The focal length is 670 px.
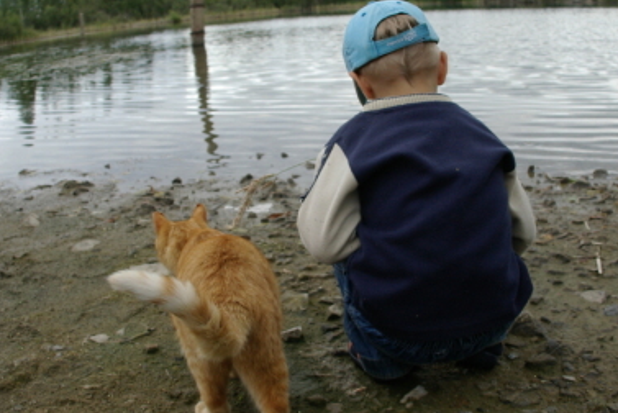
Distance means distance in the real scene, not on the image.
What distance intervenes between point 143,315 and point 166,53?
2454 cm

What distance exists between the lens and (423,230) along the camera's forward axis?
242 centimetres

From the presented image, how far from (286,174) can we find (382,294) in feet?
16.1

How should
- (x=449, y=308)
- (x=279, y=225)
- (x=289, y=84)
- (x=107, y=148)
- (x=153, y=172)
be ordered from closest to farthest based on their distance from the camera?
(x=449, y=308)
(x=279, y=225)
(x=153, y=172)
(x=107, y=148)
(x=289, y=84)

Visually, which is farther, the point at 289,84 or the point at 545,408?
the point at 289,84

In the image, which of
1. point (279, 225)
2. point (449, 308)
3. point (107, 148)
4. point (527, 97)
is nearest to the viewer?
point (449, 308)

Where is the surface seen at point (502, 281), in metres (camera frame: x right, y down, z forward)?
(0.73, 0.28, 2.51)

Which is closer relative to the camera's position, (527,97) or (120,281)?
(120,281)

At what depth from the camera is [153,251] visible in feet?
15.3

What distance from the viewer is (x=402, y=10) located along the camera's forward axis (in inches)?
100

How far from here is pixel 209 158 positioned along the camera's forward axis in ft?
27.9

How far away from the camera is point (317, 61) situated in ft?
66.3

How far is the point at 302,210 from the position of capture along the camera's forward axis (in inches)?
106

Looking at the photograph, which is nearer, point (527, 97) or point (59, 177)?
point (59, 177)

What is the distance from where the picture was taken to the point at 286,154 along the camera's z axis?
8.36 metres

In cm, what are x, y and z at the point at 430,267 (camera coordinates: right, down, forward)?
(44, 22, 243)

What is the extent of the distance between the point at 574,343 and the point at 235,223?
8.93 feet

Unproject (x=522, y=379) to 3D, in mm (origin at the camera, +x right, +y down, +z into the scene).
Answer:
(915, 740, 2882)

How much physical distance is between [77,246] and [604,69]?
1373cm

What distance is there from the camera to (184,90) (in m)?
15.2

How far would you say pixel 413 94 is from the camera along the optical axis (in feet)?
8.47

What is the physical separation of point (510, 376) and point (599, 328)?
655 millimetres

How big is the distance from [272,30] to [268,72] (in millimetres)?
26009
